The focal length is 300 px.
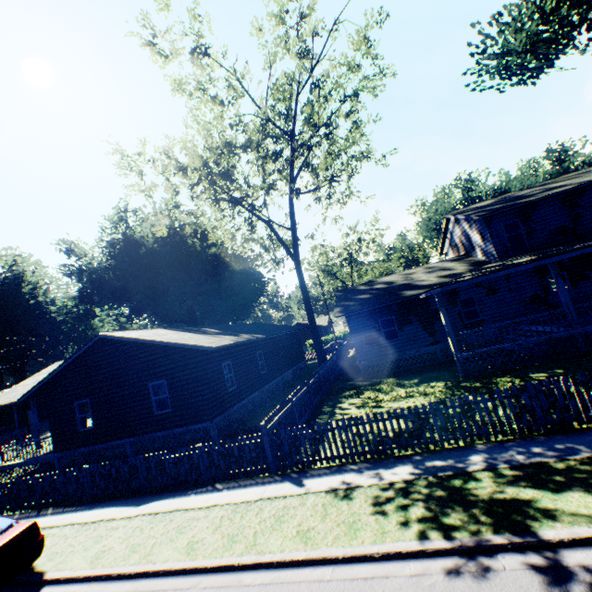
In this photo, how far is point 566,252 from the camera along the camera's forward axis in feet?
43.1

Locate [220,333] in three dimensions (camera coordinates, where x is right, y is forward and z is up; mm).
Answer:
(-5078, 19938, -2523)

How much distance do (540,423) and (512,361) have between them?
28.4 ft

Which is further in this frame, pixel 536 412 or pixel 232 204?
pixel 232 204

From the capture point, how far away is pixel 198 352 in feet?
48.4

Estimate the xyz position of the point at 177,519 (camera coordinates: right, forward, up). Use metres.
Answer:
(-3.18, 7.91, -5.97)

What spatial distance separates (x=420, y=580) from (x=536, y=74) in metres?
24.2

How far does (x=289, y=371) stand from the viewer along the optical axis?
88.4 ft

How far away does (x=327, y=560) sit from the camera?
17.3 ft

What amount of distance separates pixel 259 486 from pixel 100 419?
39.5 ft

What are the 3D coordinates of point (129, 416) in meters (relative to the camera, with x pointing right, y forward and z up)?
(-8.66, 15.45, -6.30)

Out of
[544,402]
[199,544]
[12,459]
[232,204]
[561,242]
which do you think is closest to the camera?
[199,544]

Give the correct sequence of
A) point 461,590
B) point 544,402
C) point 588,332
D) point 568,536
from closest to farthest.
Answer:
point 461,590
point 568,536
point 544,402
point 588,332

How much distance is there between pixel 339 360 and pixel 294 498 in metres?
20.0

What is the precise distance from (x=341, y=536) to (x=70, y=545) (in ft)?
25.2

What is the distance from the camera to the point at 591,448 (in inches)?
250

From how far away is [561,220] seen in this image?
17625 millimetres

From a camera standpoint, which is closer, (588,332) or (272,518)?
(272,518)

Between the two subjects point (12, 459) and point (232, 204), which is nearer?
point (12, 459)

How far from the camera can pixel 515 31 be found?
16.6 metres

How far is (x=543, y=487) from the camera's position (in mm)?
5566

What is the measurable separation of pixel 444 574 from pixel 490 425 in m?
4.52

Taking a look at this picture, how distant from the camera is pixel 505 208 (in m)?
17.3
